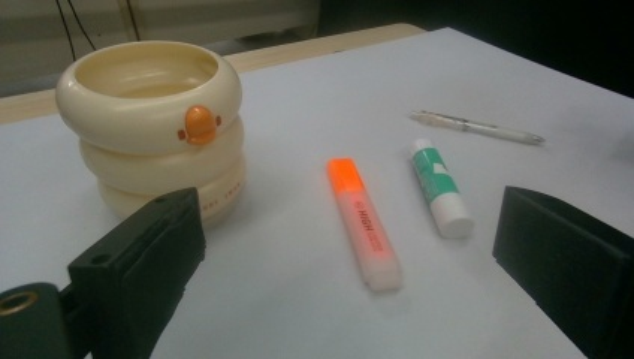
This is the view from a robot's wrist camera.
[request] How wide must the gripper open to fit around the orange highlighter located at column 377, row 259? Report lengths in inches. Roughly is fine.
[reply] About 1 inch.
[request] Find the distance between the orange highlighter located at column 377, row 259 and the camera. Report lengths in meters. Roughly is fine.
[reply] Somewhere near 0.21 meters.
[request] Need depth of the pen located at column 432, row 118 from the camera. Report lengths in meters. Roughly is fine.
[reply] Roughly 0.36 meters.
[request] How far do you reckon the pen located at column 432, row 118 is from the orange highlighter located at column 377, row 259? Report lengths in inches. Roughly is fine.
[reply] roughly 8 inches
